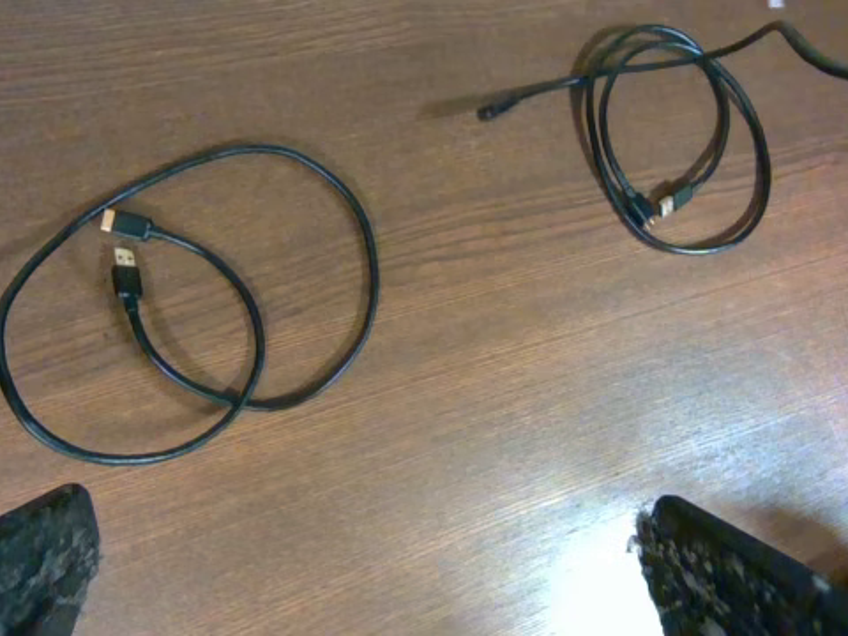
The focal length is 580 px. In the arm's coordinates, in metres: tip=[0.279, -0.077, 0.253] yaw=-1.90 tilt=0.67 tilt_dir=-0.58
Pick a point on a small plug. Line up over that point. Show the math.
Small plug: pixel (124, 223)
Spot straight below the gripper: (296, 454)
Offset right in the picture ≈ -0.108 m
Offset up in the picture ≈ 0.135 m
Picture right, in the arm's axes = (cos(yaw), sin(yaw)) = (cos(-1.90), sin(-1.90)) = (-0.323, -0.946)
Picture up, in the arm's axes = (-sin(yaw), cos(yaw)) = (0.946, -0.323)
Move = offset right × picture right + offset up × picture up = -0.108 × (-0.323, -0.946) + 0.135 × (0.946, -0.323) = (0.163, 0.059) m
Target = tip + move = (0.279, -0.077) + (0.163, 0.059) = (0.442, -0.018) m
Length of the move = √(0.163² + 0.059²) = 0.173 m
Lined up to begin with (within 0.02 m)? 0.173 ≥ 0.02, so no
